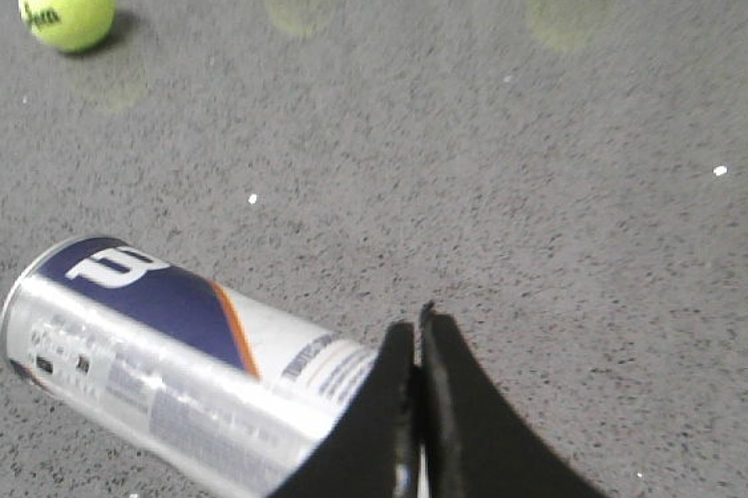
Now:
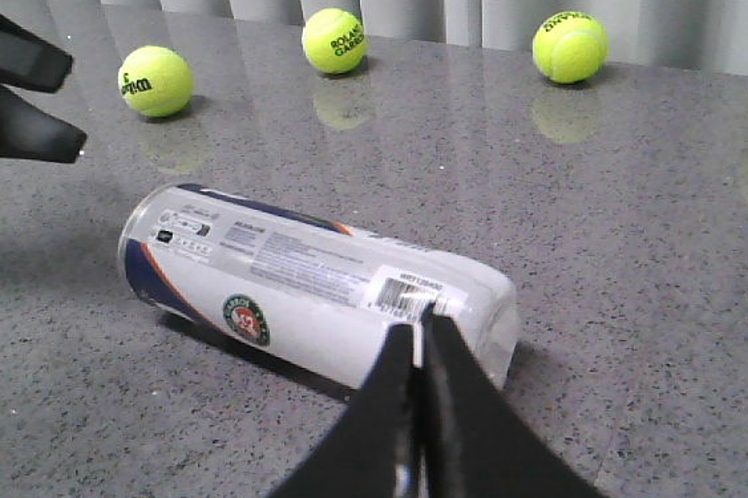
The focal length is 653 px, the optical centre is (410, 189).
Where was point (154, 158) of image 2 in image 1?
[78, 115]
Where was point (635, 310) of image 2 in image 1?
[647, 350]
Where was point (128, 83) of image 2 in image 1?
[31, 16]
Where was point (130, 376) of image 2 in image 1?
[67, 459]
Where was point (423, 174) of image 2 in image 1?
[395, 137]
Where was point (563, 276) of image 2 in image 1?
[563, 299]
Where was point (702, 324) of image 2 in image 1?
[725, 373]
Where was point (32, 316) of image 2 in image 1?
out of view
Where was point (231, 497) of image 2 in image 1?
out of view
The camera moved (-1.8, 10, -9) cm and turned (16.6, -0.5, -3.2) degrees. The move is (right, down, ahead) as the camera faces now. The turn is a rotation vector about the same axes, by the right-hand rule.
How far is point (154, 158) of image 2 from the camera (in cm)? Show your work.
Same point in image 1: (78, 115)
Lens distortion: small
With the camera's turn undone = (78, 115) rotated by (-16.6, 0.5, 3.2) degrees = (83, 287)
Parallax in y = 287 - 158 = 129 px
Pixels from centre = 287 - 189 = 98 px
Depth = (focal length * move down - pixels from centre * move ahead) / parallax = (653 * 10 - 98 * (-9)) / 129 = (6530 - (-882)) / 129 = 7412 / 129 = 57.5 cm
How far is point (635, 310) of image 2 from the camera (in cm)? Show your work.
Same point in image 1: (647, 350)
Lens distortion: small
With the camera's turn undone = (647, 350) rotated by (-16.6, 0.5, 3.2) degrees = (668, 590)
Parallax in y = 590 - 310 = 280 px
Pixels from centre = 590 - 189 = 401 px
Depth = (focal length * move down - pixels from centre * move ahead) / parallax = (653 * 10 - 401 * (-9)) / 280 = (6530 - (-3609)) / 280 = 10139 / 280 = 36.2 cm
